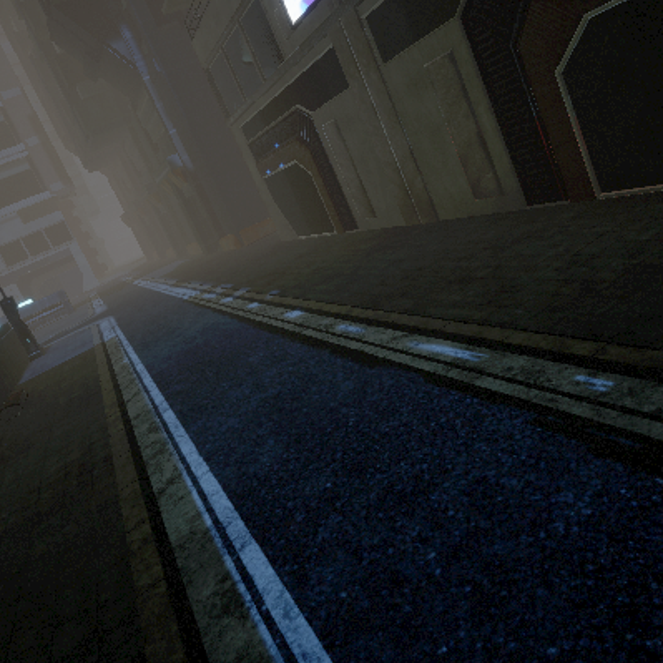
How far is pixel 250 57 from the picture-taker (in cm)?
1949

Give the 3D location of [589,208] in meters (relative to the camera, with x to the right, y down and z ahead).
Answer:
(4.83, -2.35, 9.93)

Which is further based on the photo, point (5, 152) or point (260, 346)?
point (5, 152)

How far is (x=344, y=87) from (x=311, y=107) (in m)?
2.43

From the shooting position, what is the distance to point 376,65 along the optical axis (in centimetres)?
1325

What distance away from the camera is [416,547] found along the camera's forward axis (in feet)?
13.8

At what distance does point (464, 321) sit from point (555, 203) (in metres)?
5.23

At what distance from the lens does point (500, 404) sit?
17.8ft

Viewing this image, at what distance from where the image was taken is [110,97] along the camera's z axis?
4033 centimetres

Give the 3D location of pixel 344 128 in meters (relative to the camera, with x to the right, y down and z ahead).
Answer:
(0.41, -6.46, 16.20)

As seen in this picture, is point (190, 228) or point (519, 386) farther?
point (190, 228)

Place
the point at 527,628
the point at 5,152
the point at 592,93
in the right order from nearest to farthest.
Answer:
the point at 527,628 → the point at 592,93 → the point at 5,152

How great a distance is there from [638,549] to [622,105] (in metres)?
8.13

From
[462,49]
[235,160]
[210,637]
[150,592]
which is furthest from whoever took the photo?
[235,160]

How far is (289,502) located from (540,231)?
711 cm

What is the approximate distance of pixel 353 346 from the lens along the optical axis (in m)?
8.64

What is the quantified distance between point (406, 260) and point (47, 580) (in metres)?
8.90

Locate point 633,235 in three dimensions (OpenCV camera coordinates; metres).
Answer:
(4.44, -1.45, 7.84)

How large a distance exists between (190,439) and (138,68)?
30.3 metres

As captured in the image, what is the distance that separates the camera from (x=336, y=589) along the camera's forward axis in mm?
4183

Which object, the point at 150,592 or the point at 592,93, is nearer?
the point at 150,592

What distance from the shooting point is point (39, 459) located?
10.1m

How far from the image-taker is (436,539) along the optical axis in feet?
13.8
